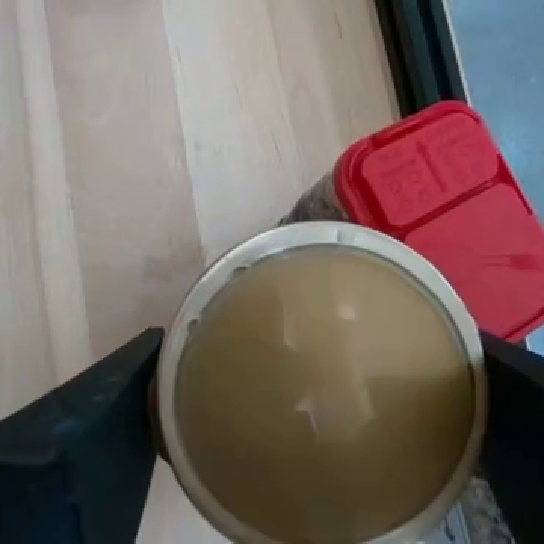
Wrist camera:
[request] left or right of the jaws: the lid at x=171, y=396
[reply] left
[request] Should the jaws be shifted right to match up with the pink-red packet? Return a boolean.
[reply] True
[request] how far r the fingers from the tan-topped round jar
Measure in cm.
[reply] 2.9
